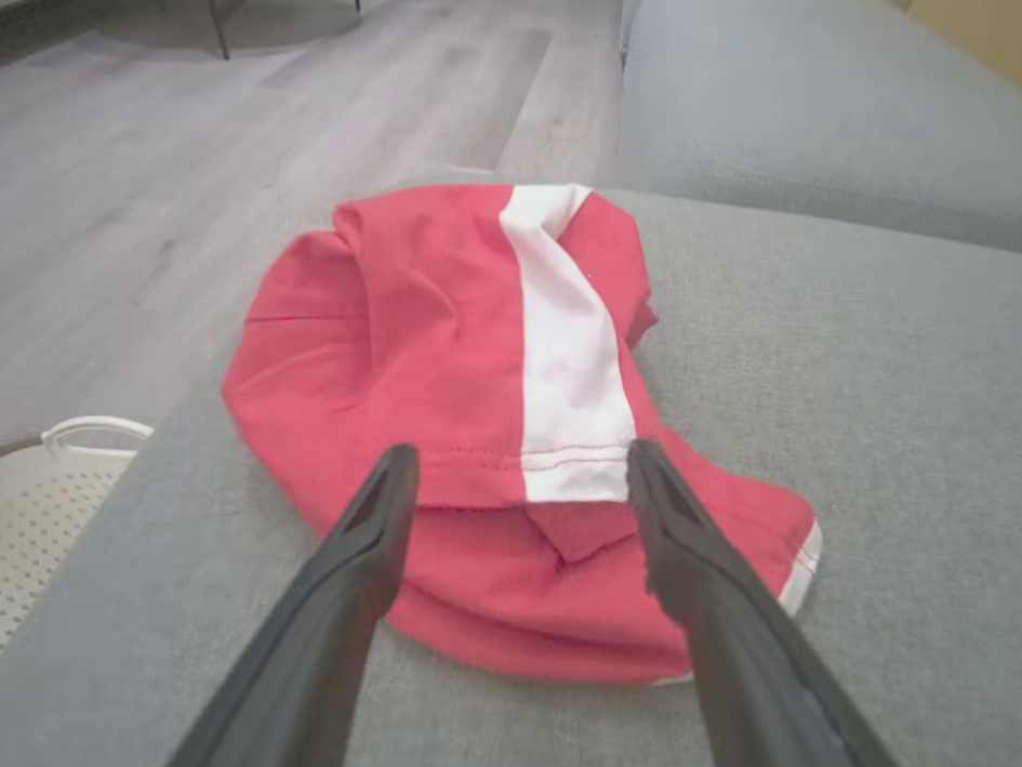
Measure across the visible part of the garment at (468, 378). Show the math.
Actual size ≈ 18.0 cm
Endpoints: (359, 200), (656, 684)
Apparent size = √((656 - 359)² + (684 - 200)²) = 568 px
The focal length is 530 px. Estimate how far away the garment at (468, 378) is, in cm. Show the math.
Distance = focal length · actual size / apparent size = 530 · 18.0 / 568 = 16.8 cm
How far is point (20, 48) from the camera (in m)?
1.509
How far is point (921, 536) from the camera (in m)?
0.188
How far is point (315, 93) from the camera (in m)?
1.385
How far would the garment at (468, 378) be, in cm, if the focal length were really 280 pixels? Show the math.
Distance = focal length · actual size / apparent size = 280 · 18.0 / 568 = 8.9 cm
